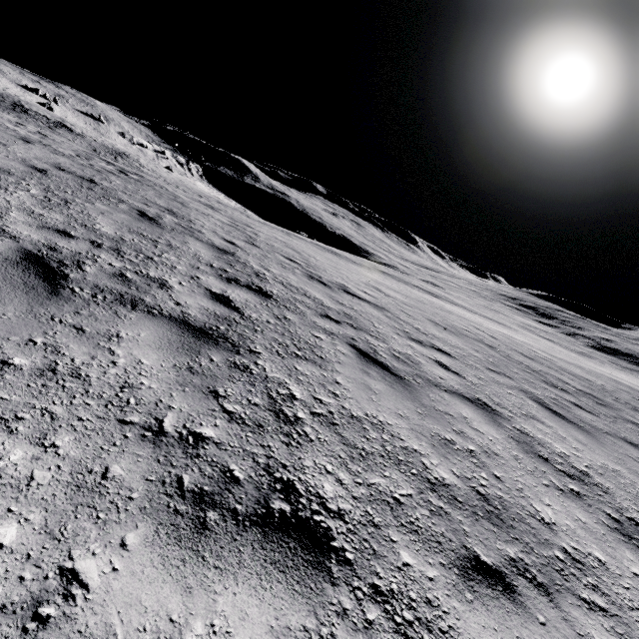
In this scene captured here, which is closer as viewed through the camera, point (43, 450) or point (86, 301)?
point (43, 450)

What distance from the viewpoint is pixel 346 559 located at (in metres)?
1.81

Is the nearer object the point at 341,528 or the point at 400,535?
the point at 341,528

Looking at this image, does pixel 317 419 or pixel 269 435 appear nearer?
pixel 269 435

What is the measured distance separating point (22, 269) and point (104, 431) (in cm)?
234

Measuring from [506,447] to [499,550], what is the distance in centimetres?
184

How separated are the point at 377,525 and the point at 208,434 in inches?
50.8

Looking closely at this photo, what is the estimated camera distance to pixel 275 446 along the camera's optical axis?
7.79 feet

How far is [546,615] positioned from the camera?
1988 mm

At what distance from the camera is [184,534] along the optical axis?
1.59 meters

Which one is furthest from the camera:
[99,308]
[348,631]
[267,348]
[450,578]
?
[267,348]

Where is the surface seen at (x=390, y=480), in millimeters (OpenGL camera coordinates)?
(569, -1284, -2545)

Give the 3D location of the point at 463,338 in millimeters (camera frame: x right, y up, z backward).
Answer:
(4191, -566, -9281)

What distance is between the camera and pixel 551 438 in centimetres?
480

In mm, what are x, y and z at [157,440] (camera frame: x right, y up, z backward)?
(-1023, -765, -2014)

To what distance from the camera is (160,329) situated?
10.4 ft

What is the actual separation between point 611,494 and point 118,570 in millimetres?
5205

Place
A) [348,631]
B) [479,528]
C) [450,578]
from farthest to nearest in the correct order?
[479,528]
[450,578]
[348,631]

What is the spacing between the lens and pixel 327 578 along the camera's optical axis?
1.67 meters

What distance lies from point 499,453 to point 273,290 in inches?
167

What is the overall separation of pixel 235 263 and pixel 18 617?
588cm

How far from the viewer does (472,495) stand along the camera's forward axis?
2791mm

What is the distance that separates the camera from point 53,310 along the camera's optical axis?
276cm
